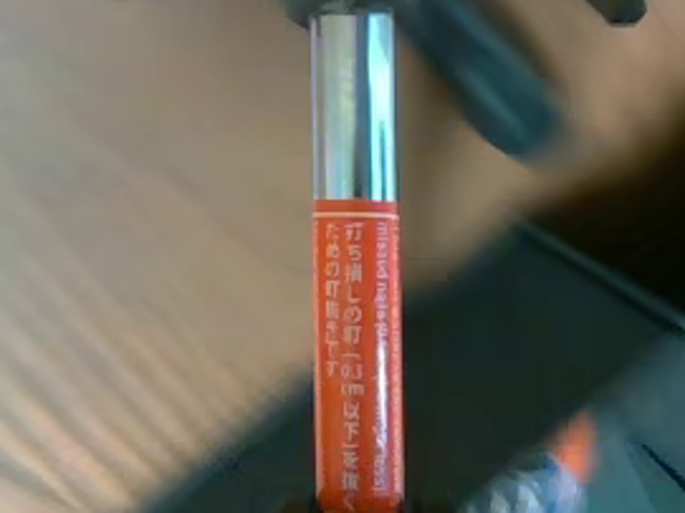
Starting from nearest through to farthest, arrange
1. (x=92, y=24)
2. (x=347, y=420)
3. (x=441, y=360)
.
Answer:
(x=347, y=420) < (x=92, y=24) < (x=441, y=360)

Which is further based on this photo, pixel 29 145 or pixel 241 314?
pixel 241 314

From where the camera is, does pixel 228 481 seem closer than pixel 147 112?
No

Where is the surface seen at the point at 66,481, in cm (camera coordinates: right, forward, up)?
(-7.5, 22.7, -6.2)

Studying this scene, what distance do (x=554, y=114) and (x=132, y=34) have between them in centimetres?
11.4

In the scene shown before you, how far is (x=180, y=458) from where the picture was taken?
24.0cm

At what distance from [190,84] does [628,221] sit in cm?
15.5

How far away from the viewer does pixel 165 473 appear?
239 mm

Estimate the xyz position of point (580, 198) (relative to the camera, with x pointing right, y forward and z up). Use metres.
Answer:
(0.076, 0.260, 0.019)

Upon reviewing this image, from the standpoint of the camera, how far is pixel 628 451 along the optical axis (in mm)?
318

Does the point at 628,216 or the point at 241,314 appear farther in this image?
the point at 628,216

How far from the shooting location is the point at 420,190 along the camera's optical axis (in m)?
0.235

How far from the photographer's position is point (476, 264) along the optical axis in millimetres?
243

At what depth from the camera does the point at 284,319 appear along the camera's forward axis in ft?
0.769

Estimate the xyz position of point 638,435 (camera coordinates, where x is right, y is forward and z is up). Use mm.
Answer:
(109, 298, -66)

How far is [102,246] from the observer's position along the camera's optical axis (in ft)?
0.670

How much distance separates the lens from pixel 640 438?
29.7 cm

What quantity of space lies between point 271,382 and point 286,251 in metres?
0.042

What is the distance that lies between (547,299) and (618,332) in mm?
24

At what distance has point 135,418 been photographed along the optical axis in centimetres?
22.8

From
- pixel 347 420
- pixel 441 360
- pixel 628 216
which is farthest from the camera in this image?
pixel 628 216

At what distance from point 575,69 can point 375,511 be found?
0.609ft

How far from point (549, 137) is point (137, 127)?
11.0cm
